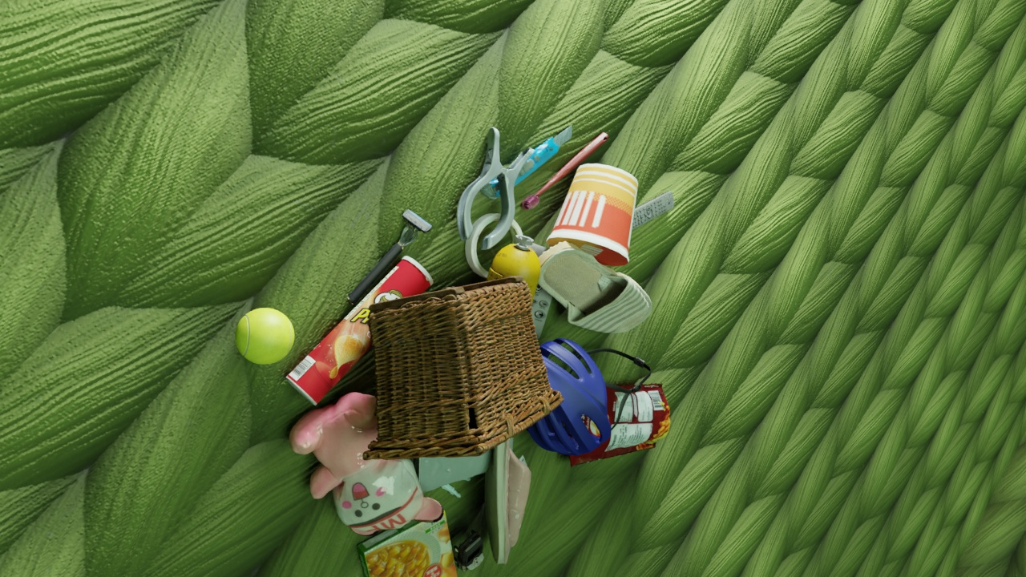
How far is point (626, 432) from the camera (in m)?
1.212
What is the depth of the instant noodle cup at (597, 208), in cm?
109.7
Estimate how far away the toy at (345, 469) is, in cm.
95.0
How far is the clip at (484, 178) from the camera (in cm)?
100.4
